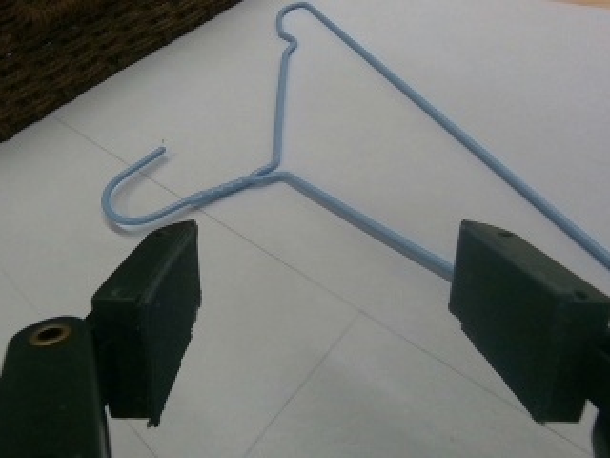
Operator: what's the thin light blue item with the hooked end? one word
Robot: Hanger
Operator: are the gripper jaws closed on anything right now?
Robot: No, they're open
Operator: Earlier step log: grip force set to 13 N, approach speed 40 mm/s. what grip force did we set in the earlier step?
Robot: 13 N
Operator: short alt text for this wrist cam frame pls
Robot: A blue wire hanger lies on a white surface beyond two dark gripper jaws, with a brown woven item in the corner.
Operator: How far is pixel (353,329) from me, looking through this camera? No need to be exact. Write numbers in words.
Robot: seventeen centimetres
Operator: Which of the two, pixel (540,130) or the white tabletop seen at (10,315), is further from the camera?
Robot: pixel (540,130)
